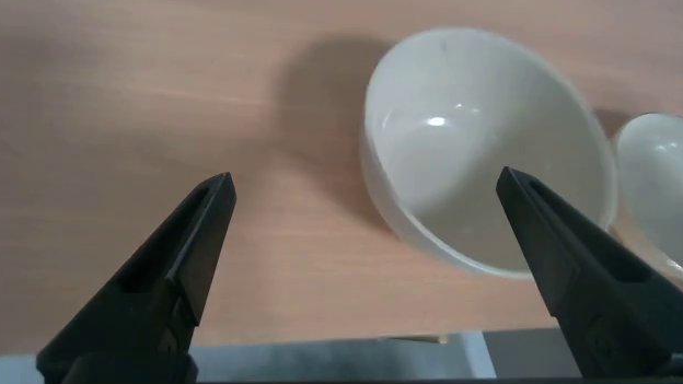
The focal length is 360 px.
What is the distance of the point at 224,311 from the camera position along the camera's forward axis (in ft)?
0.500

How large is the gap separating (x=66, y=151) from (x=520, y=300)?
240mm

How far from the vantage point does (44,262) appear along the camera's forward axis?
5.57 inches

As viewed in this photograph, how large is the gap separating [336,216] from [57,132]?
13.7 cm

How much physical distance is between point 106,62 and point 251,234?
0.119m

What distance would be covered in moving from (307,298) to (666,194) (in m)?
0.286

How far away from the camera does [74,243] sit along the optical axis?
14.7 centimetres

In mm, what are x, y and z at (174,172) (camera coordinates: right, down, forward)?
(-81, -10, 170)

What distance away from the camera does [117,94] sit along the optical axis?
17.8 centimetres

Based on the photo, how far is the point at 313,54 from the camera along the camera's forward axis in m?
0.224

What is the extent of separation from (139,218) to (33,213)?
0.134ft

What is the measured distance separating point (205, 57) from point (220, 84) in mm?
20

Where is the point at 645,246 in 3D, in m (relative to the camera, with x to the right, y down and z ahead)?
(0.198, 0.036, 0.228)

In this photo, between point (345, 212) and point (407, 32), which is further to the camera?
point (407, 32)

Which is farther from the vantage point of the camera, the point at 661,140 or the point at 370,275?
the point at 661,140

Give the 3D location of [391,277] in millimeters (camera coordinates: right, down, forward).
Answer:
(25, 43, 179)

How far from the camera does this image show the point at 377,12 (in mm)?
256

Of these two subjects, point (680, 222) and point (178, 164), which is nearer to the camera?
point (178, 164)

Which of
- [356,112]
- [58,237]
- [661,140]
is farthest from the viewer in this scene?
[661,140]

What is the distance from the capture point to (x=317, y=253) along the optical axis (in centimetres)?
17.3

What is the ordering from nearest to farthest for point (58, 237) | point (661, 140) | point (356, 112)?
point (58, 237), point (356, 112), point (661, 140)

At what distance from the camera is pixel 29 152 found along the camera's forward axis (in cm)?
15.6

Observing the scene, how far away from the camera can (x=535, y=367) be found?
0.730m
